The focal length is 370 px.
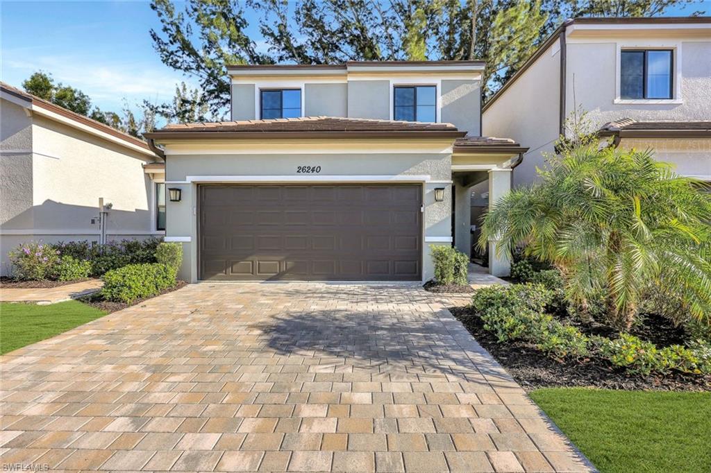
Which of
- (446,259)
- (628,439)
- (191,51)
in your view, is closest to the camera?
(628,439)

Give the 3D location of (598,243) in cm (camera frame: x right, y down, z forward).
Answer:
(312, 8, 470)

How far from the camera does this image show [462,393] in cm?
359

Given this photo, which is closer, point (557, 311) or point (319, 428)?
point (319, 428)

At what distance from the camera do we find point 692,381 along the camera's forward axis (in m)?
3.72

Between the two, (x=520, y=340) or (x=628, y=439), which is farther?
(x=520, y=340)

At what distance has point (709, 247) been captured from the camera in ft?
14.0

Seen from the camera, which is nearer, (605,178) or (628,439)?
(628,439)

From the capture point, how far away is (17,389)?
3.68m

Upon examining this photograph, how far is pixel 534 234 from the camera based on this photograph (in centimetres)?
517

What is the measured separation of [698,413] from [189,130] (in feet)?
33.8

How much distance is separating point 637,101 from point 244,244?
1205cm

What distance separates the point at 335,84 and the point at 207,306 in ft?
29.9

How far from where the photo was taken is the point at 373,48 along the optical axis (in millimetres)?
18938

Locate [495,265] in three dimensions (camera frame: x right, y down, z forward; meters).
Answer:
(4.09, 0.84, 10.73)

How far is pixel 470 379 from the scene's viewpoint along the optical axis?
393cm

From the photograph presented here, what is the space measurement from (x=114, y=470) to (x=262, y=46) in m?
20.5

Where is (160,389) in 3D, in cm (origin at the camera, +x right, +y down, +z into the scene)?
(-195, 154, 368)

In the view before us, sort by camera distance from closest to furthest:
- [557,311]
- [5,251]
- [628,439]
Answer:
[628,439] → [557,311] → [5,251]

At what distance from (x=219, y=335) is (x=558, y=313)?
17.5ft

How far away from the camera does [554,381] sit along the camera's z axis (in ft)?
12.6

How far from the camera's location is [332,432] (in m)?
2.93

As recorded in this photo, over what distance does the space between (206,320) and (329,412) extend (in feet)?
12.2
